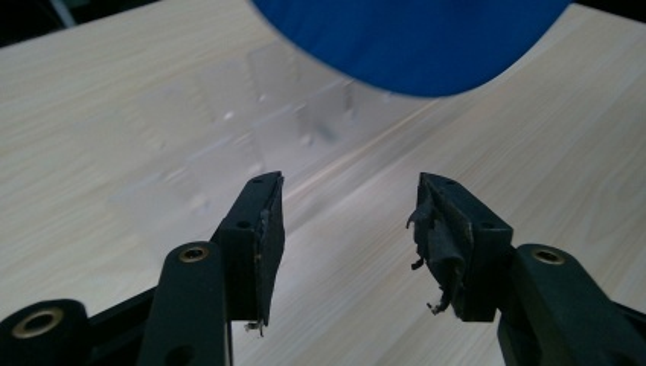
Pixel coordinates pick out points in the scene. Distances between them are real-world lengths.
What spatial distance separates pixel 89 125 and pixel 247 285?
0.17 meters

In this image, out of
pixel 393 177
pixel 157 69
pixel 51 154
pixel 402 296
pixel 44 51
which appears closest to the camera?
pixel 402 296

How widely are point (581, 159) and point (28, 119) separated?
1.514 feet

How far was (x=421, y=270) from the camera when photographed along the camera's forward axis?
0.20 meters

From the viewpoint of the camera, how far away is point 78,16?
1339 mm

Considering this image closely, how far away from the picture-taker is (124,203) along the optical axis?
155 millimetres

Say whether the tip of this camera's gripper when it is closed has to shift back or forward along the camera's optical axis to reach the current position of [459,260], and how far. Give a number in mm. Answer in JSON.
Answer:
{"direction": "back", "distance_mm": 38}

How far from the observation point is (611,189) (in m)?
0.23

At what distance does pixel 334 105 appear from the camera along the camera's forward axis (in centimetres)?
21.3

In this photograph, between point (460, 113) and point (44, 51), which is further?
point (44, 51)

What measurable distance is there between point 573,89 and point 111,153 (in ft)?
1.26

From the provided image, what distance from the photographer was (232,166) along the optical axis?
187 millimetres

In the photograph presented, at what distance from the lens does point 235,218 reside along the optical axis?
73 mm

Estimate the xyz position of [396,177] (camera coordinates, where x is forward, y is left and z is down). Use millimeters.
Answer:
(242, -54, -4)

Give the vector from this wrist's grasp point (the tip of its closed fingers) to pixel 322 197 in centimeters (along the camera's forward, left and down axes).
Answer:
(11.8, 1.0, 0.2)

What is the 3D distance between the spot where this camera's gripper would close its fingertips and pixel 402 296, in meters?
0.10

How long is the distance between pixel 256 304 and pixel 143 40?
0.41 meters

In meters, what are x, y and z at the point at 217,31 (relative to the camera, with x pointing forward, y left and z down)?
(0.384, 0.124, -0.177)

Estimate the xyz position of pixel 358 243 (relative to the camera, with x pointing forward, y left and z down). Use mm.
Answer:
(209, -22, 38)

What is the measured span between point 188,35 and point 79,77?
0.391 ft

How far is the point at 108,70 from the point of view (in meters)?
0.34

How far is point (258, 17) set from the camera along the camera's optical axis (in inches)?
15.94

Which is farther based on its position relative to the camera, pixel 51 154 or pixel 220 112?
pixel 51 154

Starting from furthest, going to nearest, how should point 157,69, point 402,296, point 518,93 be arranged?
point 157,69 > point 518,93 > point 402,296

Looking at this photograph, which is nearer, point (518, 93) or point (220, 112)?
point (220, 112)

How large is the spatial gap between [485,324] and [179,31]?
16.39 inches

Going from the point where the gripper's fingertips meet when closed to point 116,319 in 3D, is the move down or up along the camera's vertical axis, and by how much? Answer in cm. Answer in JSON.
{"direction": "down", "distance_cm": 1.7}
